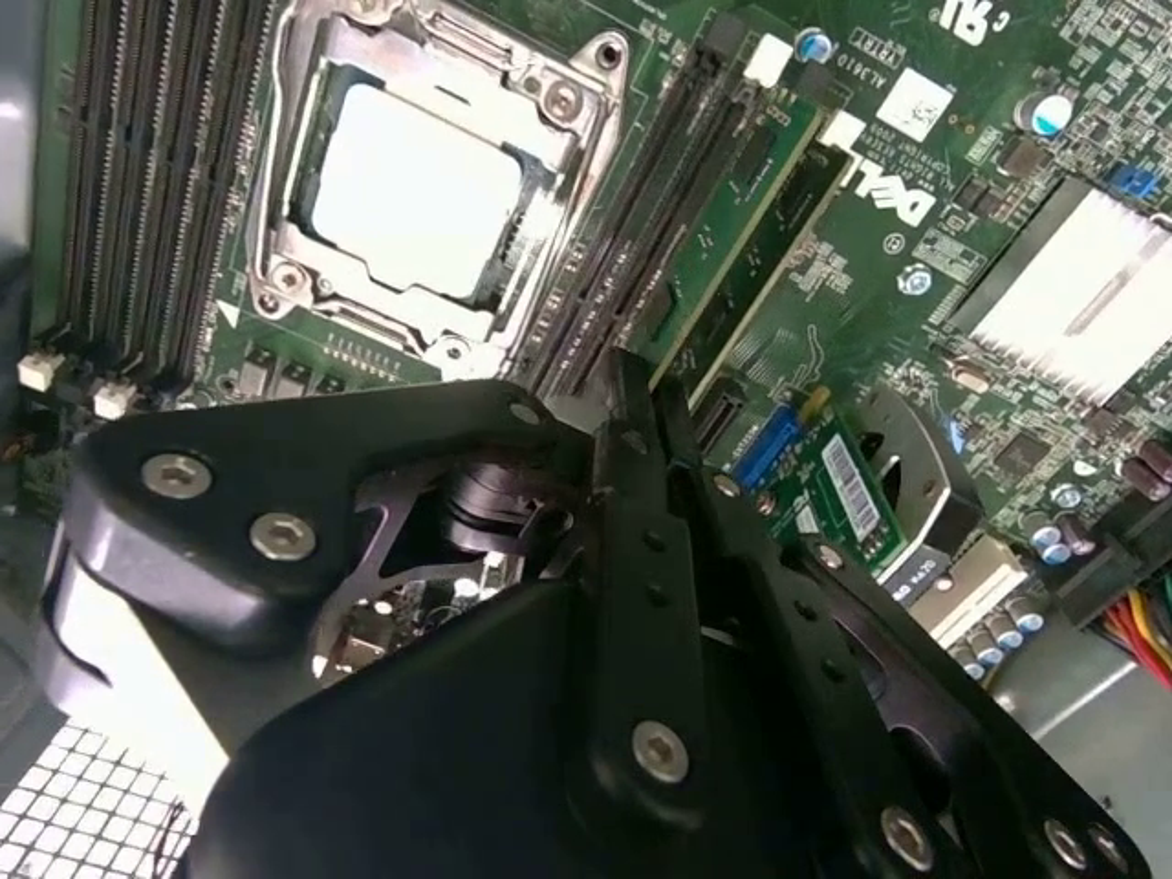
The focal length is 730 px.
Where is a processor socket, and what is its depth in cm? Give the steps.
Position in the image: (436, 151)
Endpoints: (265, 158), (580, 214)
Apparent size = sqrt((580 - 265)^2 + (214 - 158)^2) = 320 px
Actual size ≈ 7.7 cm
Depth = focal length * actual size / apparent size = 730 * 7.7 / 320 = 17.6 cm
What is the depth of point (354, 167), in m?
0.170
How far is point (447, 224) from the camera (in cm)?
17.7
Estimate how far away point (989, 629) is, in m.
0.240
